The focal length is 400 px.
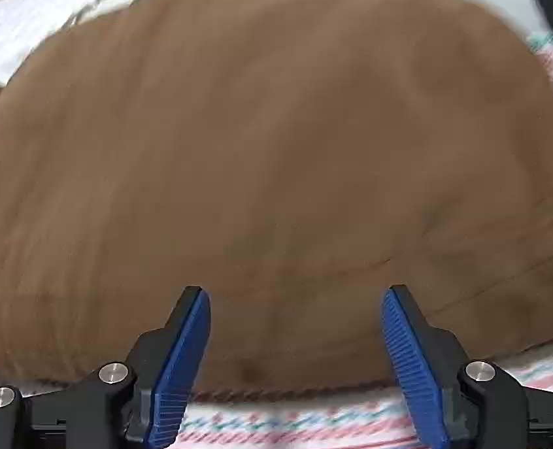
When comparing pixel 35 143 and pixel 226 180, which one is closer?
pixel 226 180

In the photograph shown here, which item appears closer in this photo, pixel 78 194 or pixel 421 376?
pixel 421 376

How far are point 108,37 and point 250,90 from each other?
178mm

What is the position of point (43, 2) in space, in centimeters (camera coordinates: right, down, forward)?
(-54.7, -49.1, 70.3)

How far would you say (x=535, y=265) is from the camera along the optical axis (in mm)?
151

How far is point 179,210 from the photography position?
20.1cm

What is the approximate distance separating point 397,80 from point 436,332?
0.17m

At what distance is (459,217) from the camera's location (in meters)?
0.17

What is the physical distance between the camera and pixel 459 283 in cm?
16.0

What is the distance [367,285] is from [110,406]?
0.13 m

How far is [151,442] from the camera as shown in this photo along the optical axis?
66 millimetres

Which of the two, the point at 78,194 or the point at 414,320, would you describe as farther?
the point at 78,194

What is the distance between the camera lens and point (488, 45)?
209 millimetres

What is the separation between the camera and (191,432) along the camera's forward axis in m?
0.18

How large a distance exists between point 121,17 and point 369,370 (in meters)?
0.35

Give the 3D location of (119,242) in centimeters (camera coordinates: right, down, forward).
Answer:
(-8.3, 1.1, 20.1)

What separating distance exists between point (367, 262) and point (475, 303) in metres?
0.05

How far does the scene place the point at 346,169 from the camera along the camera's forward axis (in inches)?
7.53

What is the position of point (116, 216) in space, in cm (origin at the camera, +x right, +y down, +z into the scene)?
(-8.8, -0.3, 20.9)

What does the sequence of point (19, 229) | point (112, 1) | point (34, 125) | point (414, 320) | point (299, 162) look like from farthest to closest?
point (112, 1) → point (34, 125) → point (19, 229) → point (299, 162) → point (414, 320)

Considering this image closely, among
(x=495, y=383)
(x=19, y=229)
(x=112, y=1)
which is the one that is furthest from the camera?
(x=112, y=1)

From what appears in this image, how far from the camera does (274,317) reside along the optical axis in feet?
0.59

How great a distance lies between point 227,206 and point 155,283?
0.05 m
